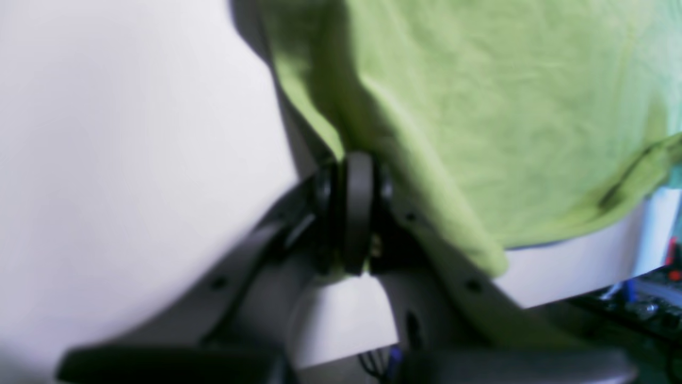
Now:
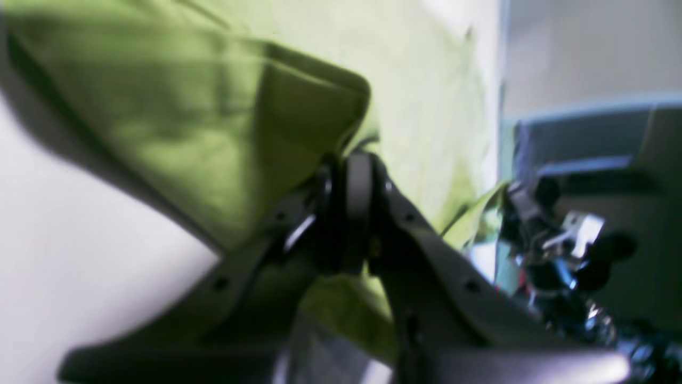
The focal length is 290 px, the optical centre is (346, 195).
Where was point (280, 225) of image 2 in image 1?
on the gripper
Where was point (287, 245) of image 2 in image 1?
on the gripper
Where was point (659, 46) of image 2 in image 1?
out of view
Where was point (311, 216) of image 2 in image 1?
on the gripper
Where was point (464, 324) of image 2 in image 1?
on the gripper
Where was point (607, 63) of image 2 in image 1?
out of view
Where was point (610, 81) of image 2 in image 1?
out of view
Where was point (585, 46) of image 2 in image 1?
out of view
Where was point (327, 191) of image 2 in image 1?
on the gripper
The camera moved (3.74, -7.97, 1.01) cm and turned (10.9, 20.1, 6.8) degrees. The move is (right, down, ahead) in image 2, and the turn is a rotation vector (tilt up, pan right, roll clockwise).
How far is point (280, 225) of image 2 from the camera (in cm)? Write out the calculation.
Same point in image 1: it moves with the camera, so can't triangulate
Estimated depth ≈ 8.2 cm
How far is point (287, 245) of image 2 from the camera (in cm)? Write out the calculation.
Same point in image 1: it moves with the camera, so can't triangulate
Estimated depth ≈ 7.8 cm
